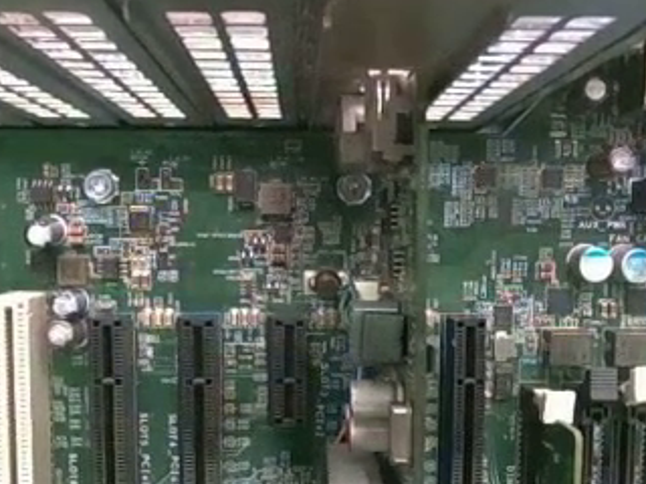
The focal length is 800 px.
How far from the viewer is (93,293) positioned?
0.610 ft

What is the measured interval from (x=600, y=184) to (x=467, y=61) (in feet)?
0.285

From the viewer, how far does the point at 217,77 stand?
0.430 ft

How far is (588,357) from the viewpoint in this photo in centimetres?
18.3

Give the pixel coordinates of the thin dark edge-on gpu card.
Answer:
(364, 414)

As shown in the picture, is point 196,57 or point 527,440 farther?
point 527,440

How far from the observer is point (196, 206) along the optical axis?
18.7 centimetres

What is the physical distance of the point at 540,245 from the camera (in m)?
0.189

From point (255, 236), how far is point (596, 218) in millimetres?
81

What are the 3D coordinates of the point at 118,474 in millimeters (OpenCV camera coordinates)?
(-48, 55, 183)

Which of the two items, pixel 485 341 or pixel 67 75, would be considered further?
pixel 485 341

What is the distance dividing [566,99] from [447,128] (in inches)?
1.11

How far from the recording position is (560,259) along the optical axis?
18.9cm

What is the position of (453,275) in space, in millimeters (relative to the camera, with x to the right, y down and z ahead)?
(31, 8, 188)

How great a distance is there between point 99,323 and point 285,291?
0.141 feet

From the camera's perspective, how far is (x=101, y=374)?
0.181 metres

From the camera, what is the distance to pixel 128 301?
18.6cm
